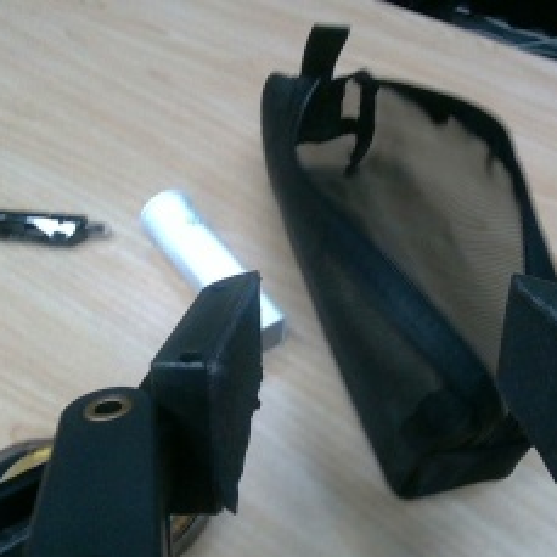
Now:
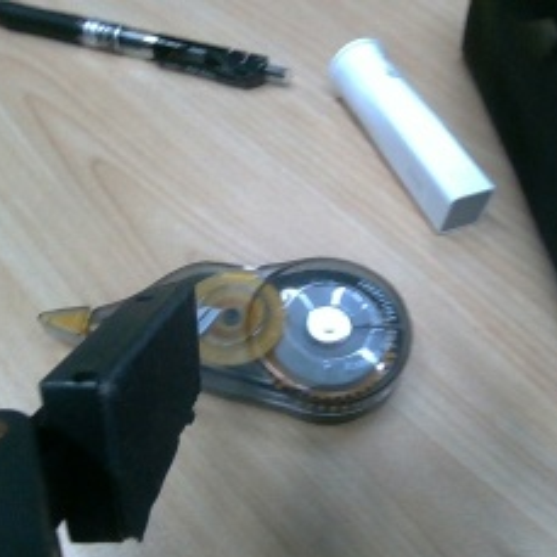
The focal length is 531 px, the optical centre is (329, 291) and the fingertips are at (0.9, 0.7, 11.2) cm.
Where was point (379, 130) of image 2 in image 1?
[187, 275]
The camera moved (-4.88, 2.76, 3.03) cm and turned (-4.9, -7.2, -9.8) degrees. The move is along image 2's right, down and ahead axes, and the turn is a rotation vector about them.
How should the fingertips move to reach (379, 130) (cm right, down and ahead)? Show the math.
In image 1: (187, 275)
Lens distortion: small
With the camera's turn undone = (187, 275) rotated by (4.9, 7.2, 9.8) degrees = (264, 212)
Shift in x = 264 - 379 = -115 px
Pixels from centre = 264 - 329 = -65 px
Depth = (focal length * move right - pixels from centre * move ahead) / shift = (531 * (-4.88) - (-65) * 3.03) / (-115) = (-2591.28 - (-196.95)) / (-115) = -2394.33 / (-115) = 20.8 cm
Right of the camera = (x - centre x) * depth / focal length = (379 - 329) * 20.8 / 531 = 2.0 cm
Down from the camera = (y - centre y) * depth / focal length = (130 - 291) * 20.8 / 531 = -6.3 cm
Offset = (right, down, depth) - fingertips = (2.0, -6.3, 20.8) - (0.9, 0.7, 11.2) = (1.1, -7.0, 9.6) cm
Is that point where the fingertips would close? no
